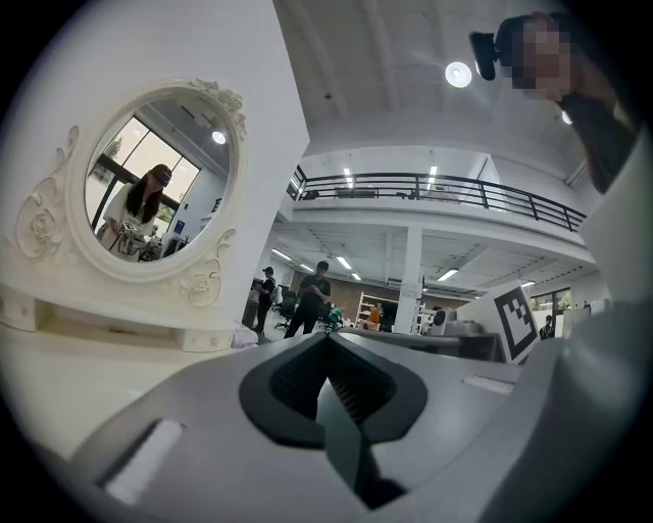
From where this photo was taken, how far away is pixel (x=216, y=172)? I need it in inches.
Somewhere near 183 in.

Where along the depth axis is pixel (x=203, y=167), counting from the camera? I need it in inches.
165 in from the camera.

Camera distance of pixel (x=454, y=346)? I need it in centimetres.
The depth is 9 cm.

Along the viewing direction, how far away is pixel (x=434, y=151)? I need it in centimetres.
I'd say 336 cm.

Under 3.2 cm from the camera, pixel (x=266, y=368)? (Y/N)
N.

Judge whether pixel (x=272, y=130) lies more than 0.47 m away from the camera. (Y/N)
Y.

